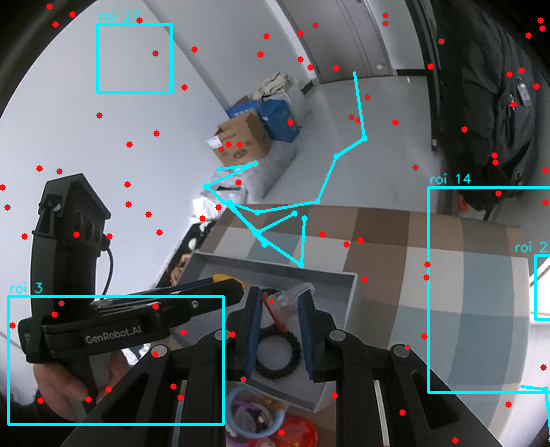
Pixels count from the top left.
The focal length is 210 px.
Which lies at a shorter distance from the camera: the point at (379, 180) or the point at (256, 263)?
point at (256, 263)

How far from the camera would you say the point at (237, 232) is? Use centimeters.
31.0

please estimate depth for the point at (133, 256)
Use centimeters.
82.8

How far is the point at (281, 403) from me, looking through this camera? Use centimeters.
14.8

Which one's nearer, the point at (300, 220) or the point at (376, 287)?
point at (376, 287)

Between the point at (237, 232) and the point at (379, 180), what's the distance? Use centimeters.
72.2

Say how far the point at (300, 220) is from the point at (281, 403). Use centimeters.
21.1

